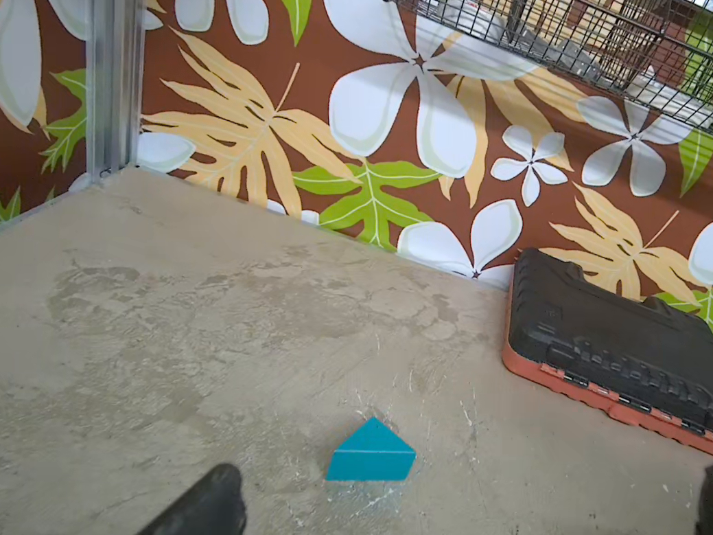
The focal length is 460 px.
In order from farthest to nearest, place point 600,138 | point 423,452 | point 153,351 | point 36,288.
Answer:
point 600,138 → point 36,288 → point 153,351 → point 423,452

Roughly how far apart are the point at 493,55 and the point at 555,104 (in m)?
0.09

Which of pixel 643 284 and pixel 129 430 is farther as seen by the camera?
pixel 643 284

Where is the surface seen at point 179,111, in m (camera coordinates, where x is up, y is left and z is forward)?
(0.180, 0.206, 0.623)

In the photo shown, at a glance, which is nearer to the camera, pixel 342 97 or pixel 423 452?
pixel 423 452

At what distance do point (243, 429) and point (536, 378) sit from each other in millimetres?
269

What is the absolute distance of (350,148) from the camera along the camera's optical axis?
0.59 m

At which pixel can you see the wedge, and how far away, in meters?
(370, 451), 0.333 meters

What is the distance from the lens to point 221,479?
10.0 centimetres

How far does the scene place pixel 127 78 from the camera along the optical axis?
1.954 ft

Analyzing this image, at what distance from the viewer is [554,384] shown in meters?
0.44

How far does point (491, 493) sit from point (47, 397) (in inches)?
12.18

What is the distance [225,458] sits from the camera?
1.141 ft

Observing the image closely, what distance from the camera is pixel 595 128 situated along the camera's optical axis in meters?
0.50

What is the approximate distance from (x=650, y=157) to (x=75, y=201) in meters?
0.63

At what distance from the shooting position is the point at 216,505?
3.82 inches

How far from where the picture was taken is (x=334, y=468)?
338 mm

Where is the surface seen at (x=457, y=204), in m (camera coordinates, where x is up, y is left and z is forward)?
(0.077, -0.134, 0.591)
